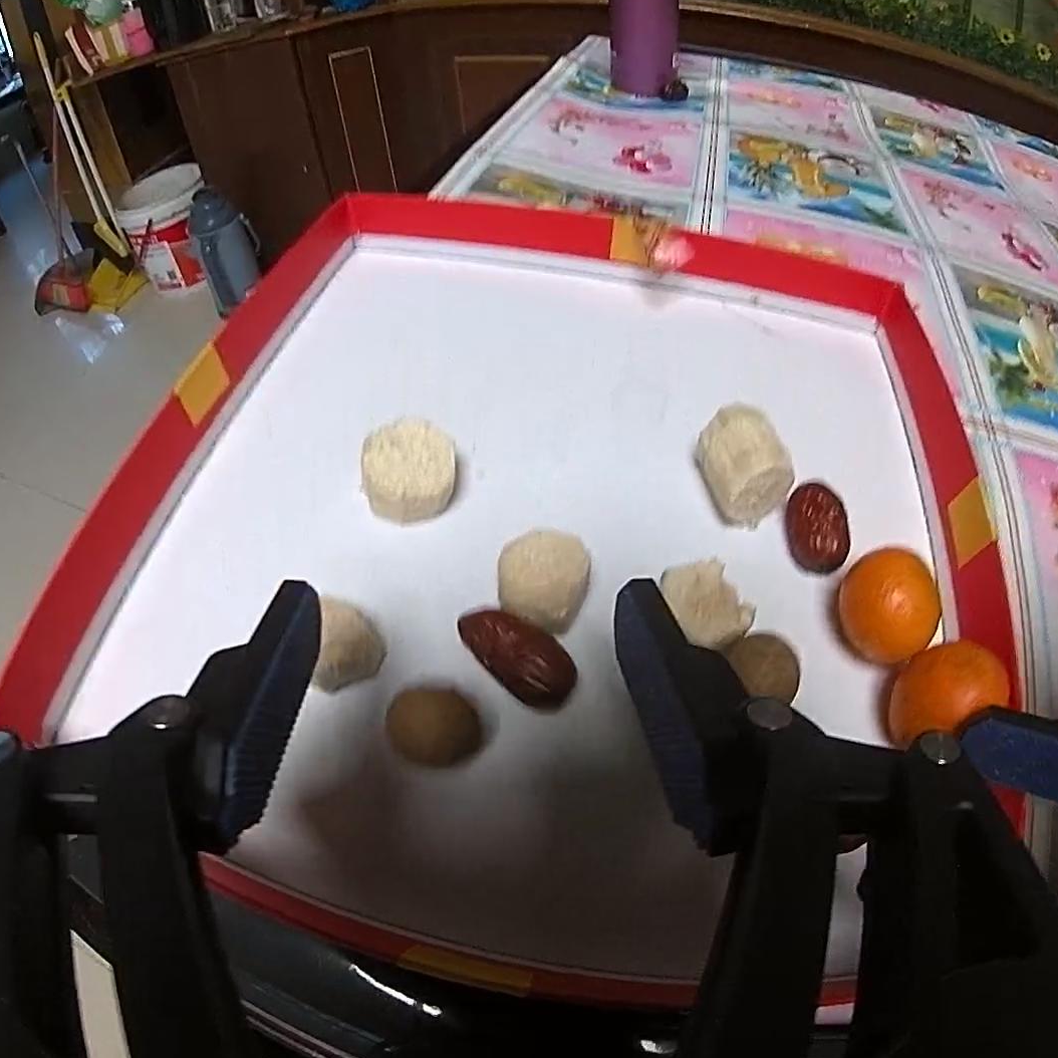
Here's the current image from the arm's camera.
Does the purple bottle at x=651, y=60 fail to be farther from the lens than the date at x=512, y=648? no
In standard image coordinates, where y grows downward, which of the purple bottle at x=651, y=60 or the date has the smaller y value? the purple bottle
Suppose someone stood far beyond both objects, looking straight back toward the camera. Which would be farther from them, the date or the purple bottle at x=651, y=60? the date
